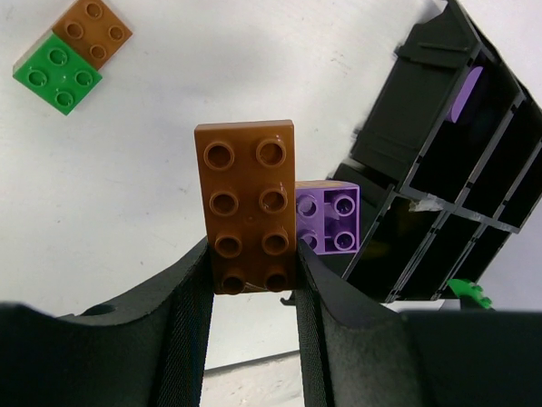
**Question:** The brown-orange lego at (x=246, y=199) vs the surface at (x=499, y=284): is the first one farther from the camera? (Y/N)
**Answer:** N

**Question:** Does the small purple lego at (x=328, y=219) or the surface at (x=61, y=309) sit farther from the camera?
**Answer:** the surface at (x=61, y=309)

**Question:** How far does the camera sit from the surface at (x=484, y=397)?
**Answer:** 0.029 meters

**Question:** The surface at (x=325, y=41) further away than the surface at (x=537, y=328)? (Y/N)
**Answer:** Y

